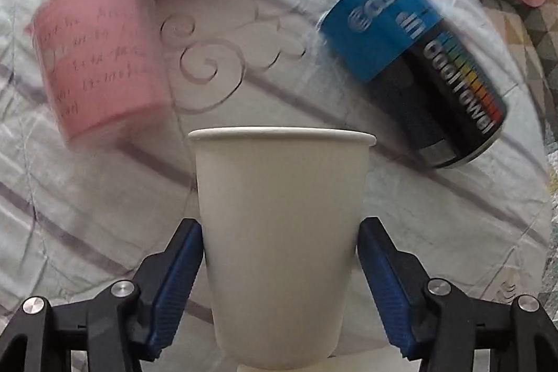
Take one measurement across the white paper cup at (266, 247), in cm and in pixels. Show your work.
Physical span ≈ 5.2 cm
Opposite edges: (204, 247), (354, 247)
Span in pixels = 354 - 204 = 150 px
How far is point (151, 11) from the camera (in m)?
0.149
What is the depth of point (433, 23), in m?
0.146
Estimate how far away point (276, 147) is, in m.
0.093
